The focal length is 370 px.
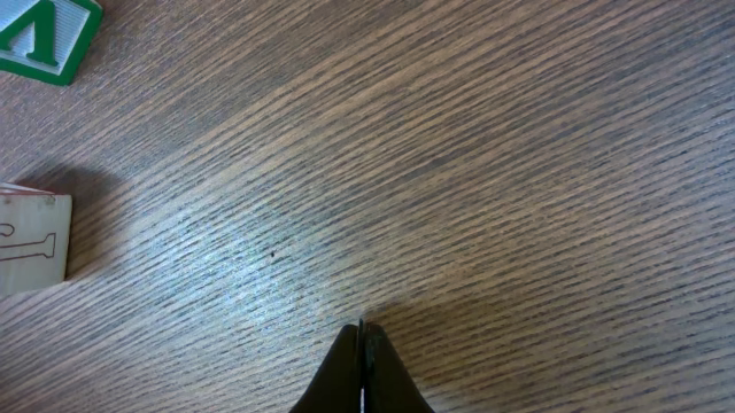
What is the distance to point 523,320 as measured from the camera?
96 mm

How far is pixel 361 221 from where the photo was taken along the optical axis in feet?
0.352

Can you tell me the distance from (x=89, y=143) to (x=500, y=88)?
0.452ft

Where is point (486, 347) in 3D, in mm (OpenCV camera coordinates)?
(32, 38, 98)

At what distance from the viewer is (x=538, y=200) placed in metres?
0.096

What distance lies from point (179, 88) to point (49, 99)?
57 millimetres

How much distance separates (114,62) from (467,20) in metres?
0.118

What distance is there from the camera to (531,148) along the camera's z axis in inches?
3.79

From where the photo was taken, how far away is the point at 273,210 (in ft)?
0.373

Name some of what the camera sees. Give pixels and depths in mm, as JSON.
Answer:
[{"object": "bare brown wooden table", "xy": [517, 172], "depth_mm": 97}]

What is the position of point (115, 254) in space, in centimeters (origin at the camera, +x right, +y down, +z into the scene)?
(-8.6, 1.7, 12.8)

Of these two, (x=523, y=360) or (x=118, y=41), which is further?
(x=118, y=41)

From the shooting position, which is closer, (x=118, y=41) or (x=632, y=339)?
(x=632, y=339)

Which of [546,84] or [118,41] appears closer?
[546,84]

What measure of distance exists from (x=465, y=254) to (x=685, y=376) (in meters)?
0.058

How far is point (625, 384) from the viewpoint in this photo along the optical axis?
91mm

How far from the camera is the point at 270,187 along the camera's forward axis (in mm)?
114

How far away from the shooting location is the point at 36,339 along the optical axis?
0.135 meters
